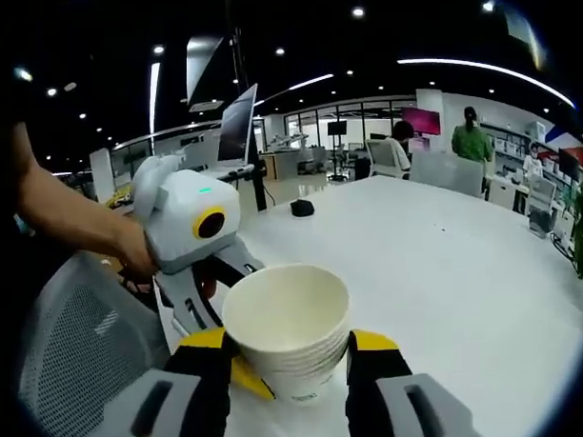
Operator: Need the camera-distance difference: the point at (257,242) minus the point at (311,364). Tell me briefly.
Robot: Something like 39.9 cm.
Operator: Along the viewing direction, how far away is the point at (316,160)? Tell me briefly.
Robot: 478.6 cm from the camera.
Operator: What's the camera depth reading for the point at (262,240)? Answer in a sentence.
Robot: That's 48.6 cm.
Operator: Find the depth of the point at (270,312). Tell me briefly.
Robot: 10.6 cm or so.
